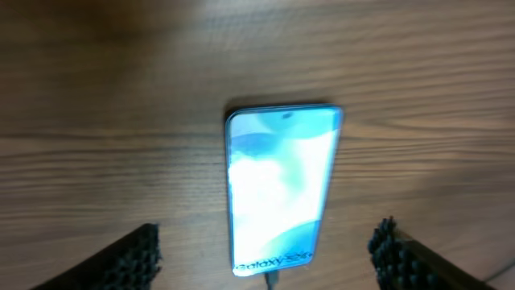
Q1. pointing at the phone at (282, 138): required horizontal and vertical move
A1. 1.6 cm to the right, 0.1 cm up

Q2. How deep is the phone relative to the fingertips, in the gripper's pointing direction?
(A) 5.3 cm
(B) 8.5 cm
(C) 13.6 cm
(D) 21.7 cm
A2. B

